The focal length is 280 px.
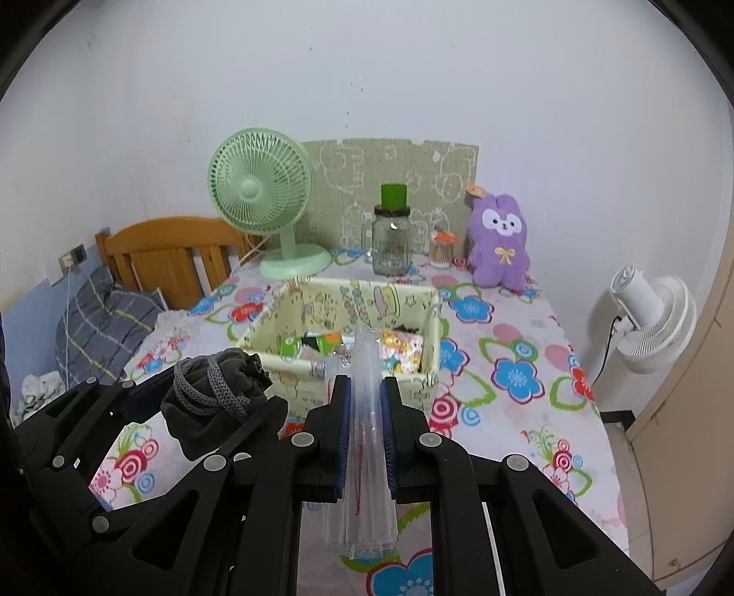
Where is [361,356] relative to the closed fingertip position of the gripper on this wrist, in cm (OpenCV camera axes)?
(-0.3, -1.7, 0.2)

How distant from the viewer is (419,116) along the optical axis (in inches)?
20.09

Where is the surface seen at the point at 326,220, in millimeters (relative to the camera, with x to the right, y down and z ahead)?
(-99, -243, 698)

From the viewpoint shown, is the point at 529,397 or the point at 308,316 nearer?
the point at 529,397

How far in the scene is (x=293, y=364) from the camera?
0.24 metres

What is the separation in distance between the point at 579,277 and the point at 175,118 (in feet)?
4.21

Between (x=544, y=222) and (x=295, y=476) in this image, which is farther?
(x=544, y=222)

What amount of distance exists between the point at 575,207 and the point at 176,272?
1.26 metres

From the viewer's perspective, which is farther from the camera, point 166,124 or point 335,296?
point 166,124

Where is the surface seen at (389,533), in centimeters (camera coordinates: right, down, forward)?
(0.8, 7.3, 7.3)

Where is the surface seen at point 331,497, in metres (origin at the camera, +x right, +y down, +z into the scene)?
(-0.009, 0.050, 0.065)

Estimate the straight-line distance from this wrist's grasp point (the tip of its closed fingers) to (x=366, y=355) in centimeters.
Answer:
1.8

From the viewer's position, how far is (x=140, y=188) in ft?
2.33

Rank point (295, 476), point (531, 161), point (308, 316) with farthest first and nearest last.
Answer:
point (531, 161), point (308, 316), point (295, 476)

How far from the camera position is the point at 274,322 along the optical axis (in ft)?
1.07

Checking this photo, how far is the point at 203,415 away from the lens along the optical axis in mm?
107

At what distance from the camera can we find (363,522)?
77mm

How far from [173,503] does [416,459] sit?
6.8cm

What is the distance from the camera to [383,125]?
0.54 meters

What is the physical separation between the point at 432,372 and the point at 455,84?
615 millimetres

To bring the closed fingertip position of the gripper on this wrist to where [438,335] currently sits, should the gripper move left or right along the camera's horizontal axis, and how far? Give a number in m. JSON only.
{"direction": "right", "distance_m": 0.071}

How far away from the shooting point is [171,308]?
0.94 m

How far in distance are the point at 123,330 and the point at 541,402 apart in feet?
3.70

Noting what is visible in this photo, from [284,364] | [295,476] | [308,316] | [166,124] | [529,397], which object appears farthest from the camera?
[166,124]

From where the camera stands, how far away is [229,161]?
41.9 cm

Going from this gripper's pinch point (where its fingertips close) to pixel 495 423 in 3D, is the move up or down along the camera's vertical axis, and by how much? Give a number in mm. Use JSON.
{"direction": "down", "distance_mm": 90}

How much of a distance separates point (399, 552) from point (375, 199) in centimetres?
67.2
